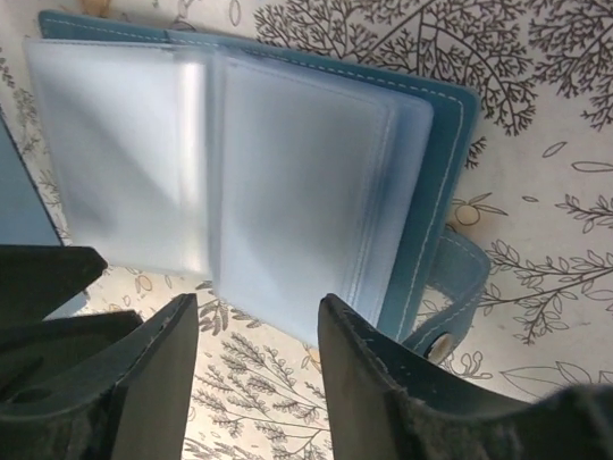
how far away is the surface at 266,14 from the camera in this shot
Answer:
14.8 centimetres
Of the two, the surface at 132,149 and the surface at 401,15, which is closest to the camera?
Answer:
The surface at 401,15
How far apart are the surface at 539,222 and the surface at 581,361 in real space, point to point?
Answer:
4.6 centimetres
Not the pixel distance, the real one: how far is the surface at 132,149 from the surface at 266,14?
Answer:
6.9 centimetres
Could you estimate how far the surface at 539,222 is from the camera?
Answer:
13.7 centimetres
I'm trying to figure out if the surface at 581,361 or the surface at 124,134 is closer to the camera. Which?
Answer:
The surface at 581,361
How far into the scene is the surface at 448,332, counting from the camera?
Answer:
14.9 centimetres
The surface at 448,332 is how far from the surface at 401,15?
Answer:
8.9 centimetres
